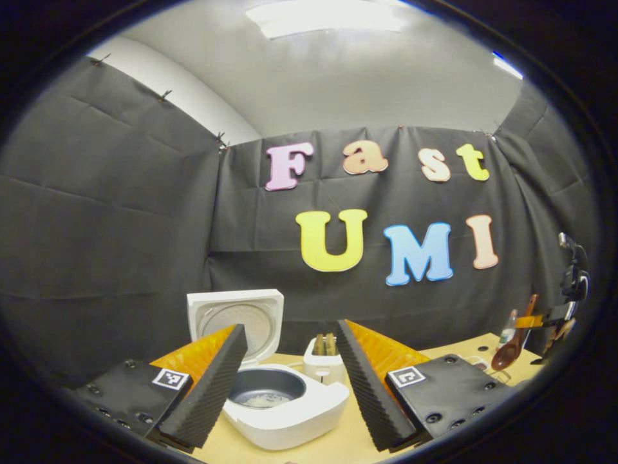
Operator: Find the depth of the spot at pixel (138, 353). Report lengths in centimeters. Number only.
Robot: 49.4
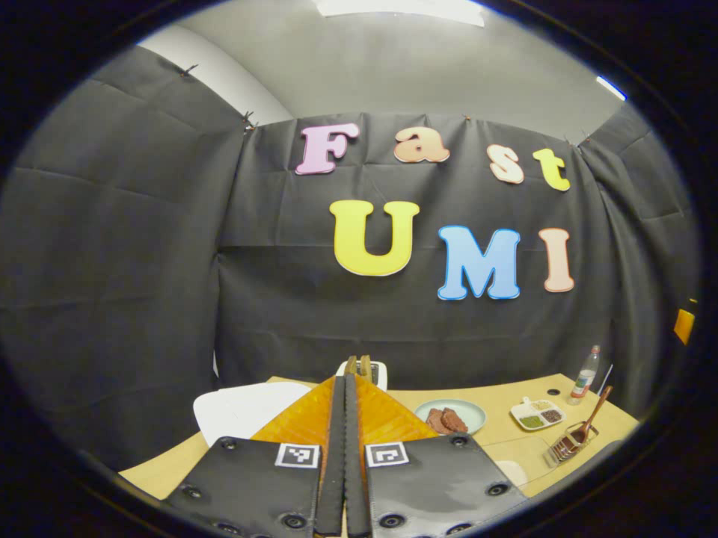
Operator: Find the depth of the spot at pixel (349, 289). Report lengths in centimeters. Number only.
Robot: 90.4
